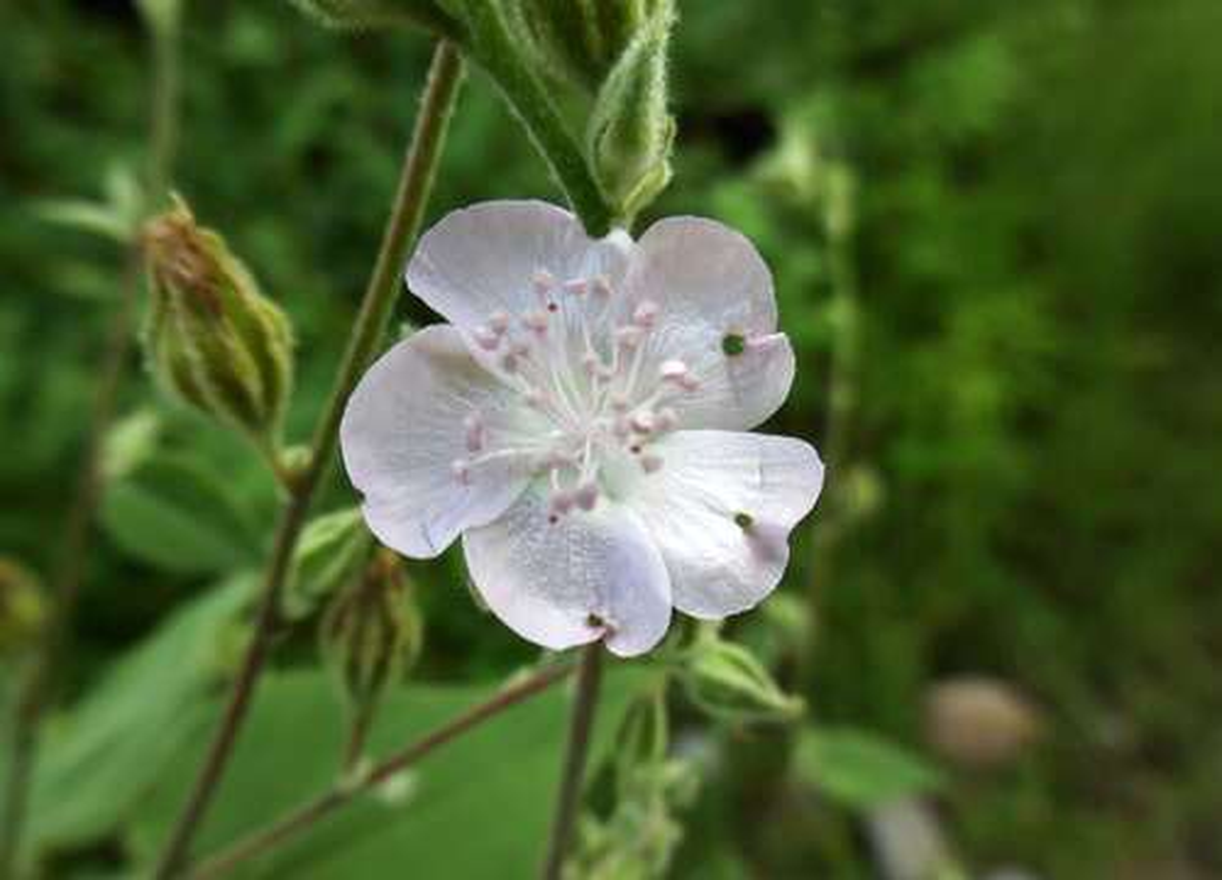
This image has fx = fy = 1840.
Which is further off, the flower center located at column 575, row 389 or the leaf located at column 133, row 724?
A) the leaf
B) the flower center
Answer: A
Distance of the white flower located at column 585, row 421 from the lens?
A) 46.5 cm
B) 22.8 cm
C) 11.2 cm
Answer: C
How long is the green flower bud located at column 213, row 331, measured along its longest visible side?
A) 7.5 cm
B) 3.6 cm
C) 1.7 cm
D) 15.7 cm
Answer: C
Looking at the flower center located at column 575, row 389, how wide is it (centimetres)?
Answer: 1.5 cm
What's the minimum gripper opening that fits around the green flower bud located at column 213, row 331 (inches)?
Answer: 0.3 in
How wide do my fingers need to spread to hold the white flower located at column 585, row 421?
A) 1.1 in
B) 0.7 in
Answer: A
